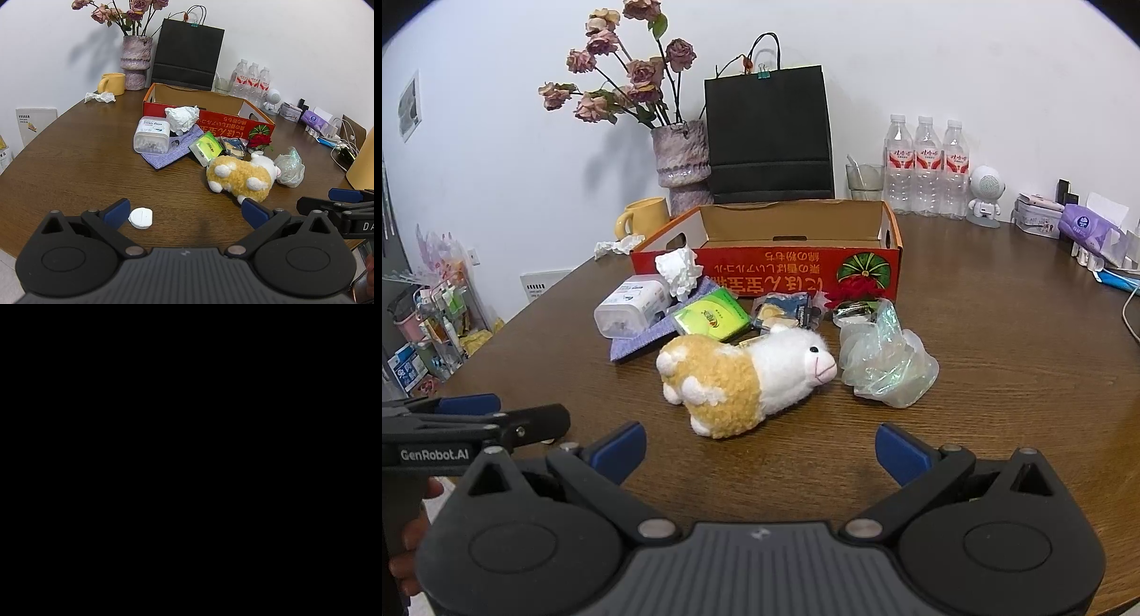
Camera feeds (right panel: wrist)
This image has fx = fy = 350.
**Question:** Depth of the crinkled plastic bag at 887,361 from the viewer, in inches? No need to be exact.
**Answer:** The camera is 9 inches from the crinkled plastic bag at 887,361.

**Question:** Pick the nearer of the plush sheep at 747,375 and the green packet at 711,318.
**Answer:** The plush sheep, I think.

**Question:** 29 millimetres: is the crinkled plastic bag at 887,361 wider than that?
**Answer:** yes

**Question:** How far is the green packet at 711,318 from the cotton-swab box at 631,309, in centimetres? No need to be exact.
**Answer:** I get 9 centimetres.

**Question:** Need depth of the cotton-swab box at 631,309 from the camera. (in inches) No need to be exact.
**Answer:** About 14 inches from the camera.

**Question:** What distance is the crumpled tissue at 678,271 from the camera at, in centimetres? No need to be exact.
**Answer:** The camera is 37 centimetres from the crumpled tissue at 678,271.

